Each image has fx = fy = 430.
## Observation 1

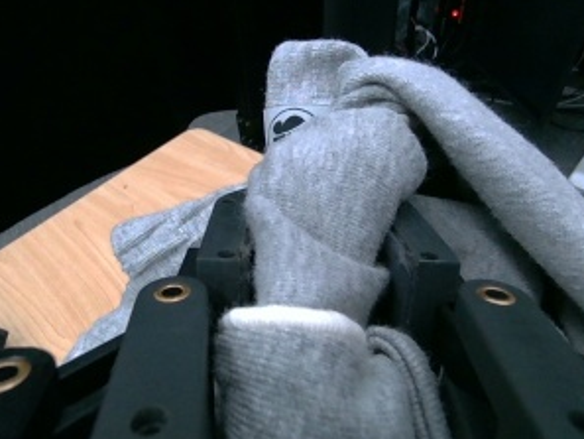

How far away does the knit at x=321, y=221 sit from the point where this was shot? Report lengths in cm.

7.8 cm

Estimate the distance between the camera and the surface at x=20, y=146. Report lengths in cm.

103.4 cm

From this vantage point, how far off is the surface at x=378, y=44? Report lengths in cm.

140.5 cm

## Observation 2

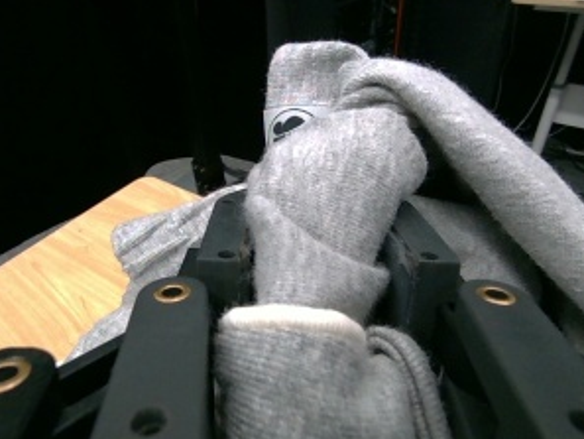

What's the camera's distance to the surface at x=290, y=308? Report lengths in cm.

6.9 cm

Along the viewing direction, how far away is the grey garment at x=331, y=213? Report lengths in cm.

8.0 cm

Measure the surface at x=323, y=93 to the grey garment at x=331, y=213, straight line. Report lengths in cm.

5.0 cm

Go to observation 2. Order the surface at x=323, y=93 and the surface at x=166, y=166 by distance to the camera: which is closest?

The surface at x=323, y=93

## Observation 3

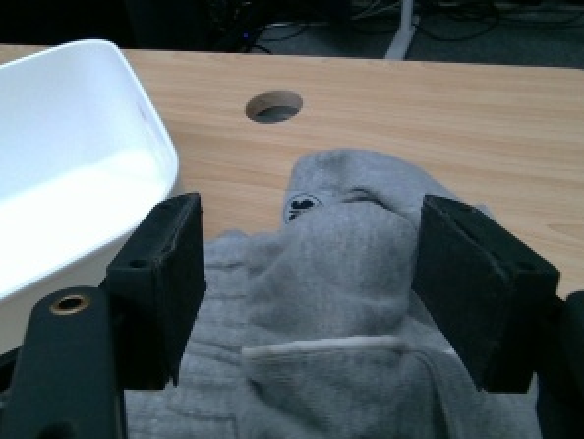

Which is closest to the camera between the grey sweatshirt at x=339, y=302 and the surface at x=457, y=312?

The surface at x=457, y=312

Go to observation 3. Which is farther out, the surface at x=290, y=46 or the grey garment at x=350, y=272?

The surface at x=290, y=46

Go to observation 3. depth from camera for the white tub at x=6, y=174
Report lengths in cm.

30.9 cm

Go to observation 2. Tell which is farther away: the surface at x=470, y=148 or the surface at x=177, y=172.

The surface at x=177, y=172

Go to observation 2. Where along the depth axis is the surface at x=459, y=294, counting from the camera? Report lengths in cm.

7.4 cm

